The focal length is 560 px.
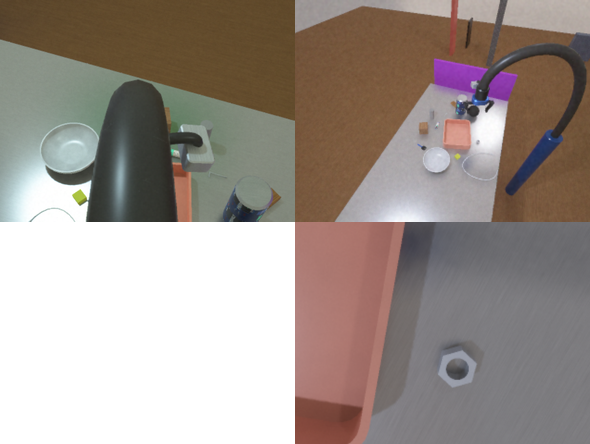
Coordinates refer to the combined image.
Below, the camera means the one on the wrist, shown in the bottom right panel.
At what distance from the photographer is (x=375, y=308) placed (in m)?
0.31

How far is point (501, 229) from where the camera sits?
30.4 centimetres

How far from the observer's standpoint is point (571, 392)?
331mm

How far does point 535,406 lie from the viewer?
332mm

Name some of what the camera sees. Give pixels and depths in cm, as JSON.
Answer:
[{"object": "nut", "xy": [461, 376], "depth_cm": 31.8}]

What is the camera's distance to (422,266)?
0.31m

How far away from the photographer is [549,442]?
0.34m

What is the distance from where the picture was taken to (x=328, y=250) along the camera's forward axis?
298 mm
